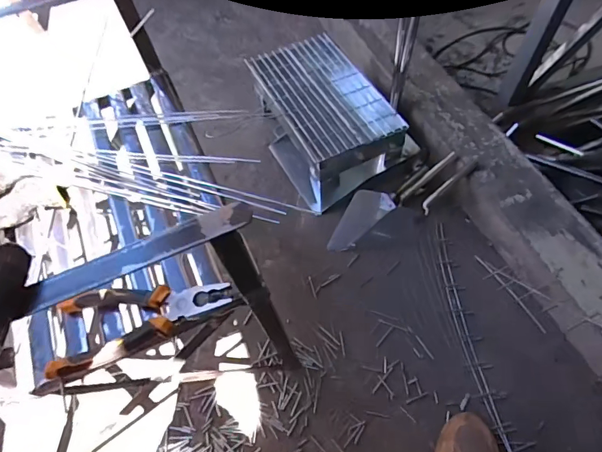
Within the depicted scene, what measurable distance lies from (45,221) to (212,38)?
3.313 feet

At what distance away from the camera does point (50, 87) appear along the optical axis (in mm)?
1566

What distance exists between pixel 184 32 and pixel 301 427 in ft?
4.089

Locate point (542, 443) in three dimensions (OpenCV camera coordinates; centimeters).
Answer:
(42.8, 38.5, 75.7)

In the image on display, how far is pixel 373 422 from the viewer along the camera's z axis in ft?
2.546

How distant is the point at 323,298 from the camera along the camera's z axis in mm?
910

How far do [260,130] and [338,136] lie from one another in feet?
1.024

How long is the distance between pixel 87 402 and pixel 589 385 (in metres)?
0.933

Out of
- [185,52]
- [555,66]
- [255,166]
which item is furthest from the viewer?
[185,52]

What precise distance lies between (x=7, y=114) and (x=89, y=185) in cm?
116.4

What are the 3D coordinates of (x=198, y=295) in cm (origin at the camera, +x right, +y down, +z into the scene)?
(-10.9, 7.4, 45.8)

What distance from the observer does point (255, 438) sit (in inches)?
30.35

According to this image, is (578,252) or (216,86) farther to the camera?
(216,86)

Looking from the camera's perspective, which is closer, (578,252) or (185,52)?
(578,252)

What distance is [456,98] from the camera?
106.1 cm

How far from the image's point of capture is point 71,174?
1.882ft

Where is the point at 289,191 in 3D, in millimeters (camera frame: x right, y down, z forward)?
(-29, -87, 1075)

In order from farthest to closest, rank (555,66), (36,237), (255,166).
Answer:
1. (555,66)
2. (255,166)
3. (36,237)

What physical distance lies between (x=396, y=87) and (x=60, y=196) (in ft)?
2.525

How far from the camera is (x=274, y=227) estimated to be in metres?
1.007

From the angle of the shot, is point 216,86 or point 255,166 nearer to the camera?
point 255,166

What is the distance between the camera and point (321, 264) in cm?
94.1

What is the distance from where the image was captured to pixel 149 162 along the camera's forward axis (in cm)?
58.4
